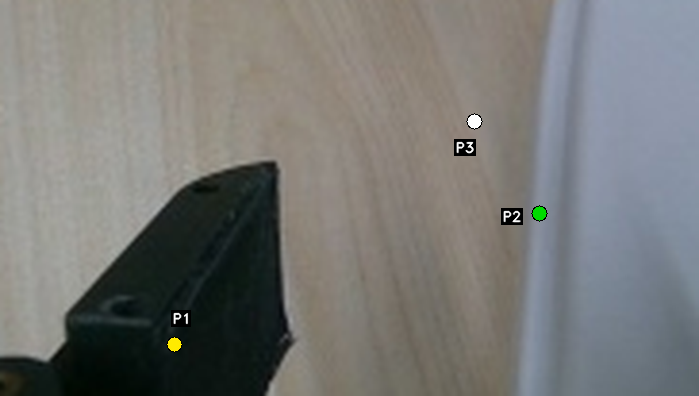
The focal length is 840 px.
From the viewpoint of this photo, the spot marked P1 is 70 mm away.
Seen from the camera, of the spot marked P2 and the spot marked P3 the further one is the spot marked P3.
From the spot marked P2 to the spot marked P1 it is 86 mm.
